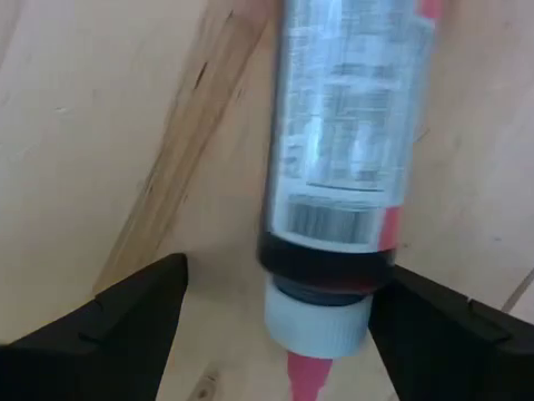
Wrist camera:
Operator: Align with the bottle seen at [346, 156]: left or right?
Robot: right
